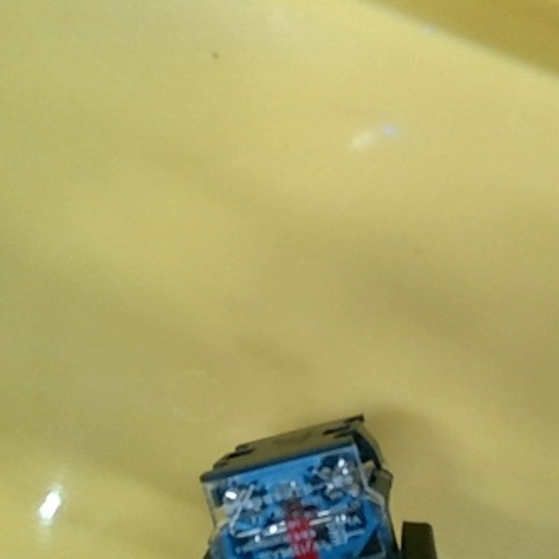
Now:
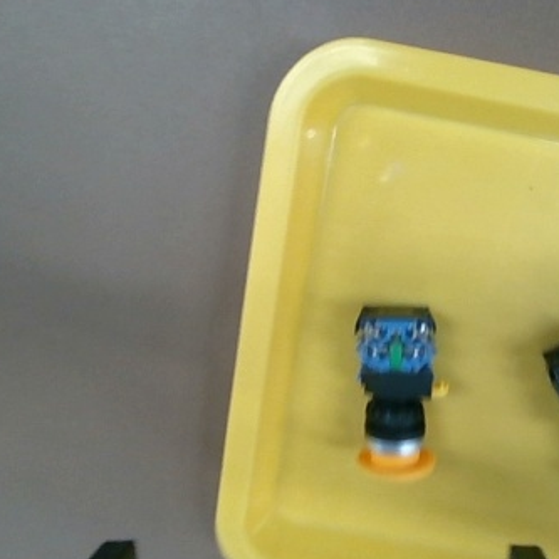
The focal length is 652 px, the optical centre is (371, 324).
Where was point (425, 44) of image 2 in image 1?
out of view
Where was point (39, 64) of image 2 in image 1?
out of view
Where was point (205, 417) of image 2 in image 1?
out of view
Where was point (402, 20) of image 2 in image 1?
out of view
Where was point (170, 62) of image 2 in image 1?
out of view
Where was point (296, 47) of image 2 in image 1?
out of view
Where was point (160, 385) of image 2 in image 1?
out of view
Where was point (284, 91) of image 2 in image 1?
out of view
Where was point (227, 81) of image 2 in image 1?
out of view
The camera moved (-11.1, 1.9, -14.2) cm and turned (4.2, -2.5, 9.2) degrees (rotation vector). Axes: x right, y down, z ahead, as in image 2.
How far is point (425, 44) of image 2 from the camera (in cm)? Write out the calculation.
In image 1: out of view, so can't triangulate
Depth ≈ 28.5 cm
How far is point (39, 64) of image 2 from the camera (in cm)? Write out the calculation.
In image 1: out of view, so can't triangulate
Depth ≈ 29.4 cm
